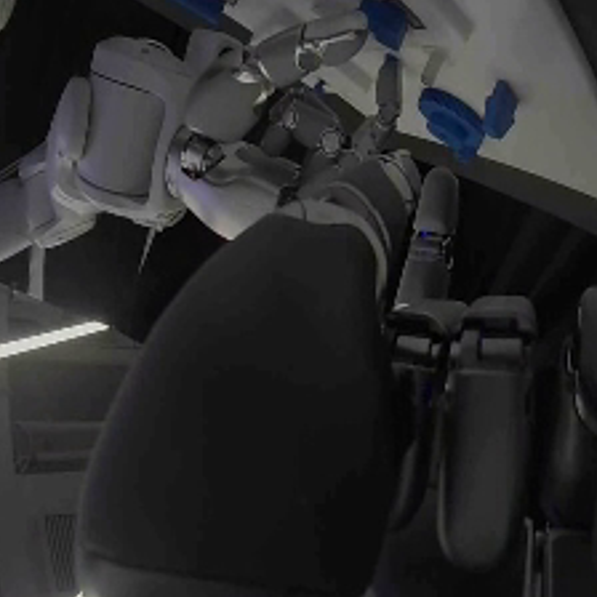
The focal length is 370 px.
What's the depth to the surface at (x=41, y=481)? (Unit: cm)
194.2 centimetres
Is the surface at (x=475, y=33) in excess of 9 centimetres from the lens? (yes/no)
yes
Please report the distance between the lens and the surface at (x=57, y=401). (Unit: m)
2.305 metres
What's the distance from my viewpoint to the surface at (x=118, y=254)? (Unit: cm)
138.5 centimetres
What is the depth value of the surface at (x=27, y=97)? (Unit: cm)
108.8 centimetres
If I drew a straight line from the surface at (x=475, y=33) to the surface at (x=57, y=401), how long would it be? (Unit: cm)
292.9 centimetres
